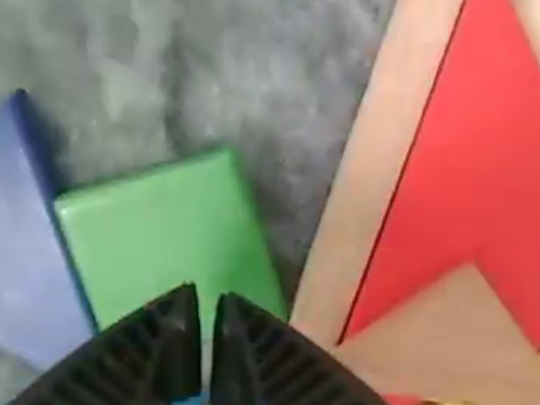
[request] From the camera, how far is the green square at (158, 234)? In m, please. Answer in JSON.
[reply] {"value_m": 0.134}
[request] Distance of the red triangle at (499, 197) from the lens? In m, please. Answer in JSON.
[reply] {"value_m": 0.132}
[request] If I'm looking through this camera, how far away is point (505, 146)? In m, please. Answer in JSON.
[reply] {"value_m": 0.130}
